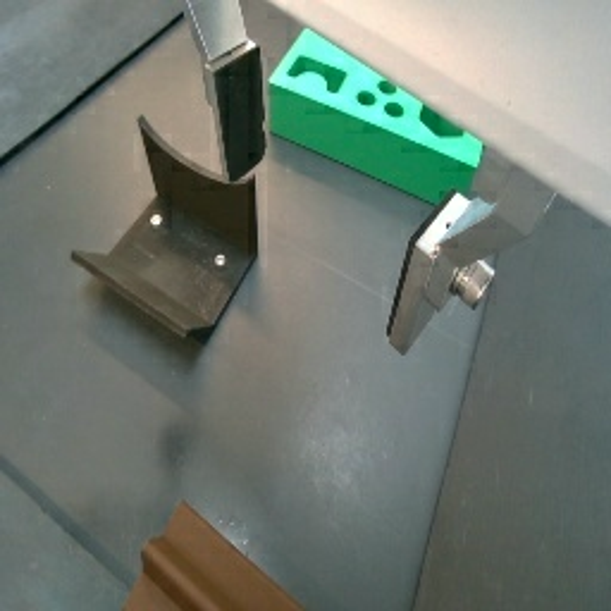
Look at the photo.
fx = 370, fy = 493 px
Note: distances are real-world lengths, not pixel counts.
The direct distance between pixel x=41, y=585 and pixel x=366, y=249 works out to 32cm.
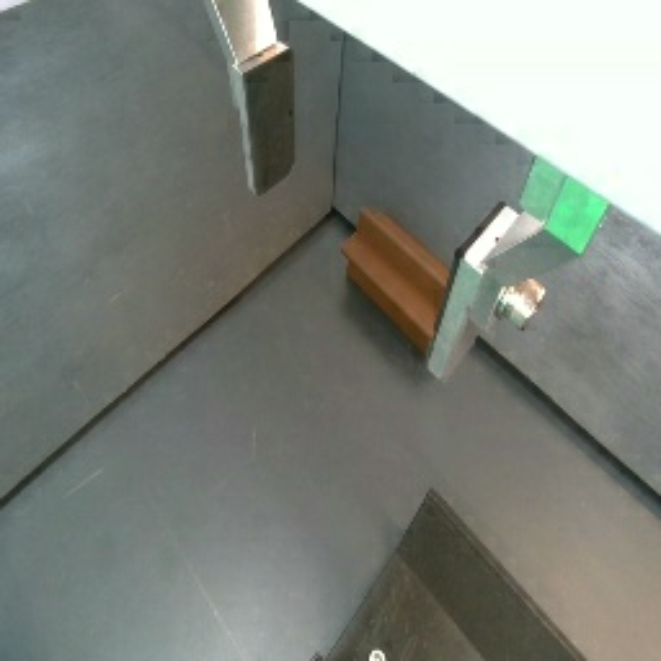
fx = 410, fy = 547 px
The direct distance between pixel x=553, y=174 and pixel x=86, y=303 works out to 31cm.
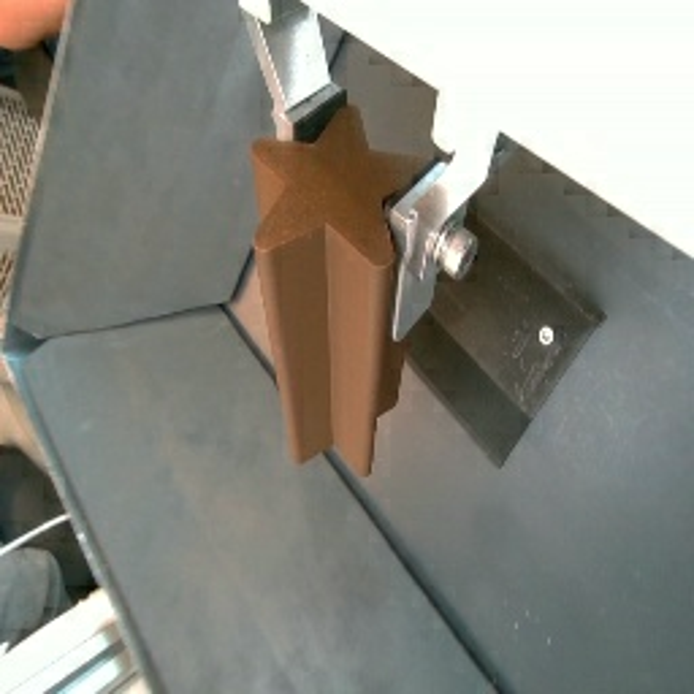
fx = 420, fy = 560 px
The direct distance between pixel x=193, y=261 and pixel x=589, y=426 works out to 39cm.
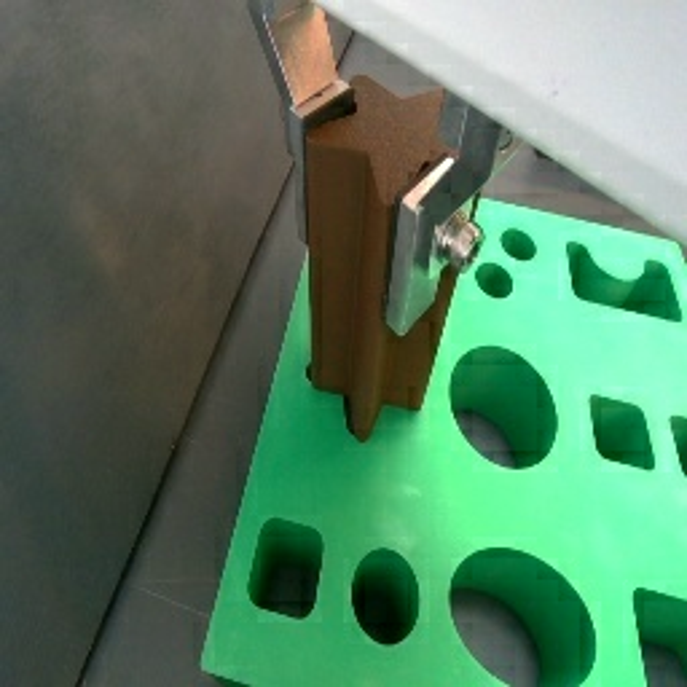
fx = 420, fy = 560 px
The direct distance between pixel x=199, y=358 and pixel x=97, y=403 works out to 6cm.
